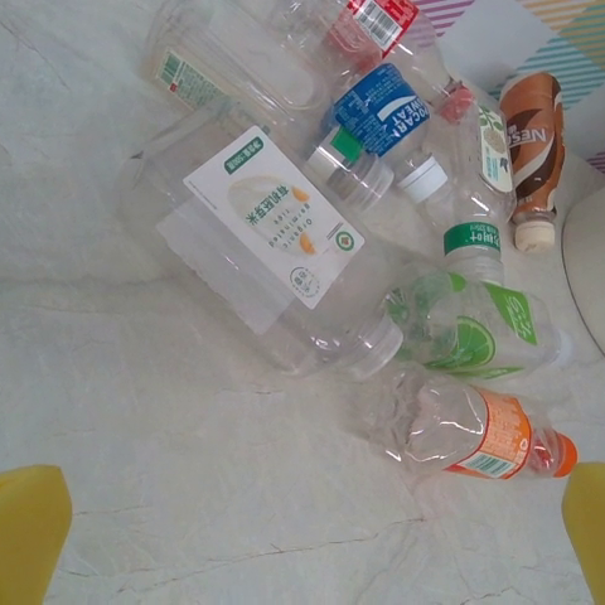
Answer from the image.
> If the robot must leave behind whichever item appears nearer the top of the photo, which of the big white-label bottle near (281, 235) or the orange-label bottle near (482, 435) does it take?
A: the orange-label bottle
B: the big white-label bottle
A
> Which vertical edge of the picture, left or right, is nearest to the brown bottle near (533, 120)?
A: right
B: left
A
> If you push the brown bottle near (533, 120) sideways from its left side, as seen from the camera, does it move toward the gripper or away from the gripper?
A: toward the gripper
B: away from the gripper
B
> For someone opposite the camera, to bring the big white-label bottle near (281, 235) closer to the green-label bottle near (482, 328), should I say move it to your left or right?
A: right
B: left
B
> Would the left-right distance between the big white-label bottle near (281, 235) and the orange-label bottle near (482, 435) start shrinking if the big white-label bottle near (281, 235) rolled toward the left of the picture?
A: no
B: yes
A
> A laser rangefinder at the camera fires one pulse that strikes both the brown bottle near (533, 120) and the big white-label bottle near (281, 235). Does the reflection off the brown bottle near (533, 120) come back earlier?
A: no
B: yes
A
